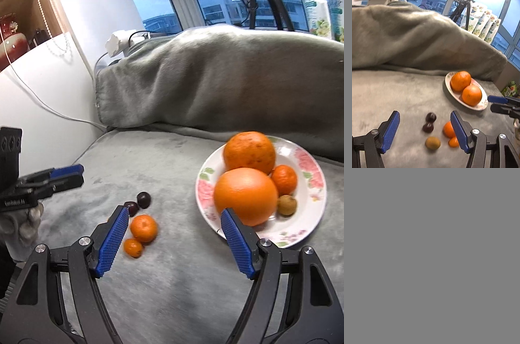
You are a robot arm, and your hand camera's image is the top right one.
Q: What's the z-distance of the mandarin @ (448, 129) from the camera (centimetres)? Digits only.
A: 19.2
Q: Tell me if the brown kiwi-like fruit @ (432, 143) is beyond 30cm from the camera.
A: no
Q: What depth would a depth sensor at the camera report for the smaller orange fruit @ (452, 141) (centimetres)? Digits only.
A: 17.9
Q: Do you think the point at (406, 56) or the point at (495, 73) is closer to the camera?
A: point at (406, 56)
